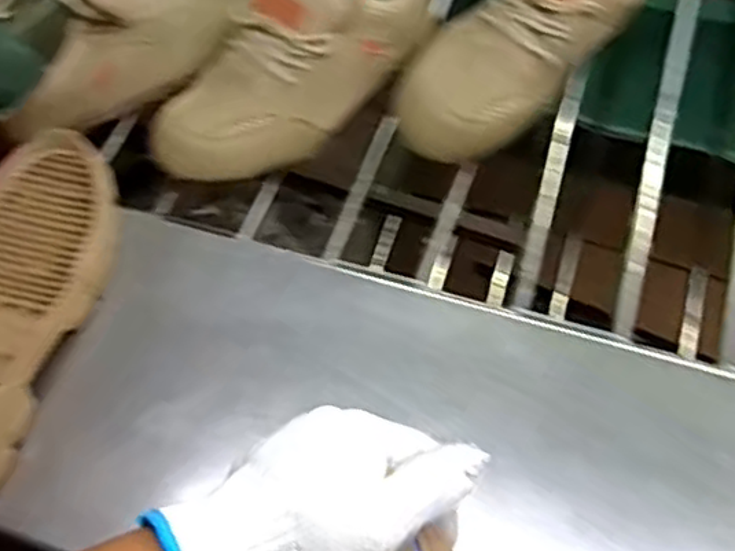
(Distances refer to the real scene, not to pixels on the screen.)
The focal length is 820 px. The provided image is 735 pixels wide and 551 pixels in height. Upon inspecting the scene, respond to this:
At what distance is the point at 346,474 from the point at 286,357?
0.567 ft

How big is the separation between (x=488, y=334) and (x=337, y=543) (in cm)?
21.2

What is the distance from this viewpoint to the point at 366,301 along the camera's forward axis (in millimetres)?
543

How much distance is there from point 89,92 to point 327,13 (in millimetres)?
198

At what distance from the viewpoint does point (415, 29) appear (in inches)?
25.69

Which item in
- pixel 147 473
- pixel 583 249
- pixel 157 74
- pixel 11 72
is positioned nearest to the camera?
pixel 147 473

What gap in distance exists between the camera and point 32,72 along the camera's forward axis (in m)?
0.601

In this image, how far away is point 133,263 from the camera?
1.920 ft

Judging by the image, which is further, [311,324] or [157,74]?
[157,74]

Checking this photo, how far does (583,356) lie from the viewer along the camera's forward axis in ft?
1.696

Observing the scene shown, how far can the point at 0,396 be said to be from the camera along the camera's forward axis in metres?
0.474

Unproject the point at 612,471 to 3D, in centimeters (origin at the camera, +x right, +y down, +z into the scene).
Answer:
(14.1, 11.4, 48.7)

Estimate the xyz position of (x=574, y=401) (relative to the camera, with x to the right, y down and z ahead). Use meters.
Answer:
(0.124, 0.077, 0.505)

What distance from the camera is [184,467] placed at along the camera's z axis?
499 mm

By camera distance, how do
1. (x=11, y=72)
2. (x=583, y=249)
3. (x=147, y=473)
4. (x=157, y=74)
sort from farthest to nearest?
1. (x=583, y=249)
2. (x=157, y=74)
3. (x=11, y=72)
4. (x=147, y=473)

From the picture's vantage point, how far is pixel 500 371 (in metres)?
0.519

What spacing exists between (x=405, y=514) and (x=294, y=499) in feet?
0.162

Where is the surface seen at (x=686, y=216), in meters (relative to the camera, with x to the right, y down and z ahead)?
(0.387, -0.071, 1.042)

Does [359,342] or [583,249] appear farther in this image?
[583,249]

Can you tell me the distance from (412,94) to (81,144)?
9.61 inches

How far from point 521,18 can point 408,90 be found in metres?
0.095

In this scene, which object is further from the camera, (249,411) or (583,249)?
(583,249)

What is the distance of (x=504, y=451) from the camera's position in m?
0.504
